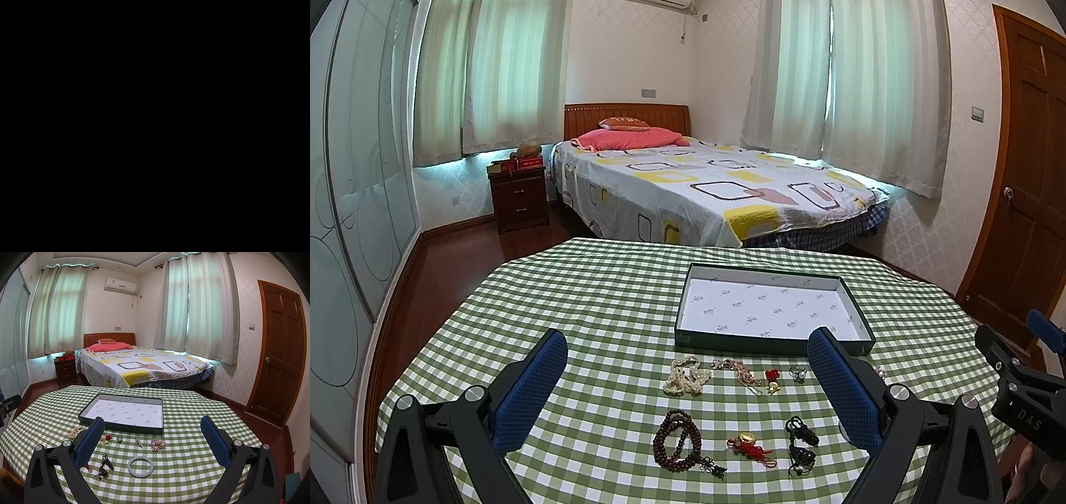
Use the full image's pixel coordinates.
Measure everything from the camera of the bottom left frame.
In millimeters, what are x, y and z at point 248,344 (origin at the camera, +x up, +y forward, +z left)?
(551, 1142, -1332)

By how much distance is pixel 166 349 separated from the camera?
2.167 m

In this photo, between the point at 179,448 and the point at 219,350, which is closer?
the point at 179,448

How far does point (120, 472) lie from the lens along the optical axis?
244 millimetres

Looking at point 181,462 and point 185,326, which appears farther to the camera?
point 185,326

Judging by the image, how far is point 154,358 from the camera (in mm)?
1494

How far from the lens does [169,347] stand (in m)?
2.115

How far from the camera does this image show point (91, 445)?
79 millimetres

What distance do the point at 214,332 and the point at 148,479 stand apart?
1808 mm

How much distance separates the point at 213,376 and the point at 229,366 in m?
0.315

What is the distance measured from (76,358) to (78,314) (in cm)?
97.5

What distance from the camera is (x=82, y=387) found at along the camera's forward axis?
0.740 metres

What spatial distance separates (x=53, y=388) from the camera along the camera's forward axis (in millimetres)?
1694

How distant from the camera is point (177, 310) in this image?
1778mm

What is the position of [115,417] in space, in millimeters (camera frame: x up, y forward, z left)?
(-134, 463, 148)

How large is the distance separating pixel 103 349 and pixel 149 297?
172.5cm

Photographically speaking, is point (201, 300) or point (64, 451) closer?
point (64, 451)

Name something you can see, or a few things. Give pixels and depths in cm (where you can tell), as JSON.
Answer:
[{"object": "pale bangle", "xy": [140, 466]}, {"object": "slim brooch", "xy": [139, 442], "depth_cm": 34.6}]
